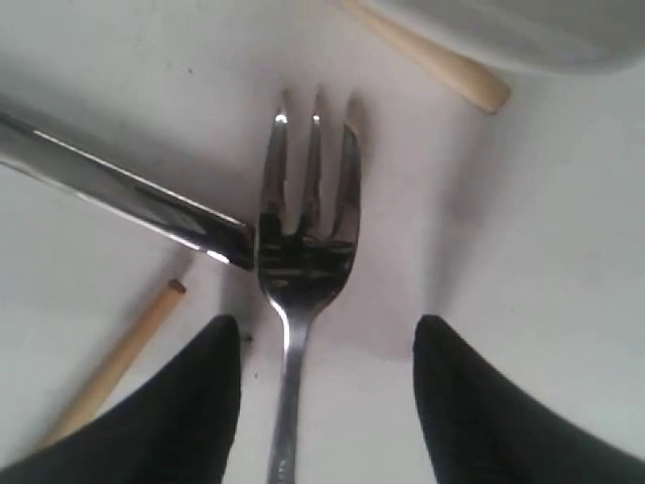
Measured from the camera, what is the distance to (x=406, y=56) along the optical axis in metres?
0.118

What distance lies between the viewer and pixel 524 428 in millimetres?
72

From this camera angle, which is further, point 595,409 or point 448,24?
point 595,409

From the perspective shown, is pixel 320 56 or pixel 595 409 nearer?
pixel 320 56

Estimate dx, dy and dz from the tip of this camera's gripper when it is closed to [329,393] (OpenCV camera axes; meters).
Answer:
(0.000, 0.013, 0.009)

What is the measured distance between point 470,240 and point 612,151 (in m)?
0.042

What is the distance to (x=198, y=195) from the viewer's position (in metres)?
0.117

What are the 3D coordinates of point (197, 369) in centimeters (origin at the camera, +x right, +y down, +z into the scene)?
(-2.2, 2.7, 9.0)

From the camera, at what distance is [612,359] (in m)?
0.136

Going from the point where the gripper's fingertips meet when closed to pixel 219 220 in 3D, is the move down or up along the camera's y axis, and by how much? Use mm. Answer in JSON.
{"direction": "up", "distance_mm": 32}

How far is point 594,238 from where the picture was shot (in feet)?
0.427

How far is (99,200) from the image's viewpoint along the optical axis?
0.114 meters

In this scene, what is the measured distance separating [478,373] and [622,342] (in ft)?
0.234

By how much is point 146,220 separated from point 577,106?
0.355 ft

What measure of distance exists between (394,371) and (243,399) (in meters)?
0.039

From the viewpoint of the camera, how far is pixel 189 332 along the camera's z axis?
12.2 cm

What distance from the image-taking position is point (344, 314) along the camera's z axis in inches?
4.95

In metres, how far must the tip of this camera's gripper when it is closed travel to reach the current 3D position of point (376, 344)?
0.015

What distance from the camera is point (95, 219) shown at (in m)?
0.115

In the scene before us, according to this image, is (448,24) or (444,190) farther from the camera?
(444,190)

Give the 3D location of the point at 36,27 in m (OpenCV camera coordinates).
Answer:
(-0.061, -0.041, 0.108)

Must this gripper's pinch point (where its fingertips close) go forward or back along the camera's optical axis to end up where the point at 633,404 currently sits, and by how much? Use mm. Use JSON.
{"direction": "forward", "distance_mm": 20}

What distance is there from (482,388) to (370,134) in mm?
62

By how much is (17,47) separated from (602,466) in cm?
13.0

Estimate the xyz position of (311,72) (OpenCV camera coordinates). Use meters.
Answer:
(-0.002, -0.034, 0.116)
